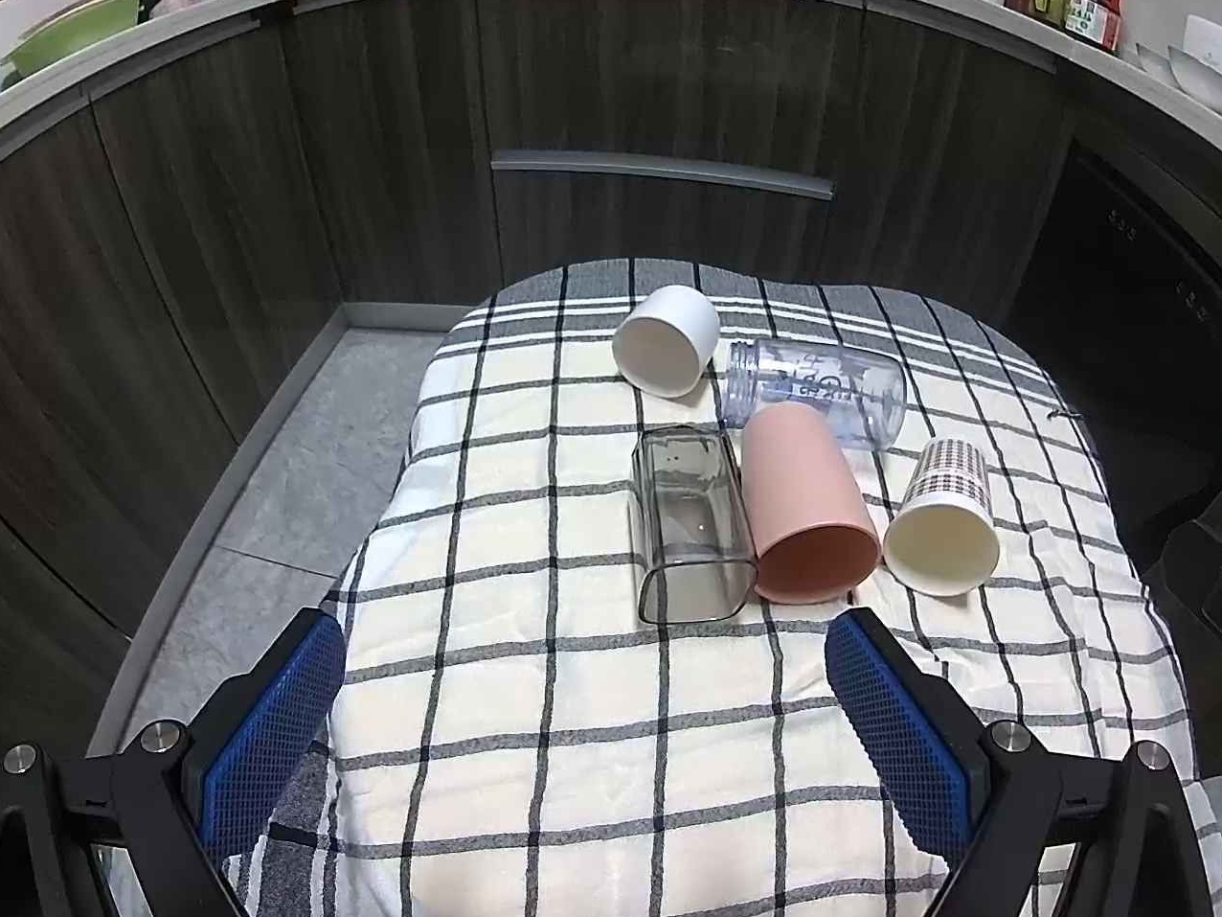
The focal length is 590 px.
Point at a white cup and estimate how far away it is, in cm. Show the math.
Location: (667, 352)
Opposite edges: (641, 389), (692, 287)
Apparent size = sqrt((692 - 641)^2 + (389 - 287)^2) = 114 px
Actual size ≈ 8.5 cm
Distance from the camera = focal length * actual size / apparent size = 590 * 8.5 / 114 = 44.0 cm
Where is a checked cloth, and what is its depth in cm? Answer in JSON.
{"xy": [592, 754], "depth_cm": 26.4}
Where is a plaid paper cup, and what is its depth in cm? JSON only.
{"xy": [941, 518], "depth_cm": 28.8}
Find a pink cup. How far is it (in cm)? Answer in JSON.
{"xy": [803, 503], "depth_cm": 28.5}
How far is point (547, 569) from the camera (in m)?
0.339
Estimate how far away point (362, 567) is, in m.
0.338
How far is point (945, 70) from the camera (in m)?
0.661
